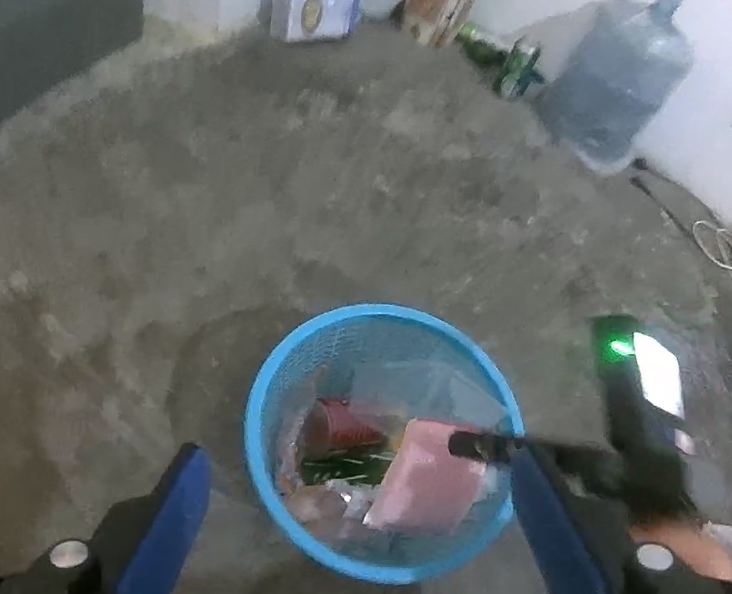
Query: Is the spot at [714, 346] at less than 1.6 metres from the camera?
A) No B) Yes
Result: B) Yes
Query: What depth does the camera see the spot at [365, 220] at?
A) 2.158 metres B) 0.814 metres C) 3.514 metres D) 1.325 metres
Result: B) 0.814 metres
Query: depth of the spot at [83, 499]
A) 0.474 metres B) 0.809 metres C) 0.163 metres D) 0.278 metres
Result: A) 0.474 metres
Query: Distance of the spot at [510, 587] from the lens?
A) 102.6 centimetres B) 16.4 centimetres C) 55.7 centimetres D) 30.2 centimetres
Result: C) 55.7 centimetres
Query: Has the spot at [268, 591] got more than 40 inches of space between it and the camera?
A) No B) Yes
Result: A) No
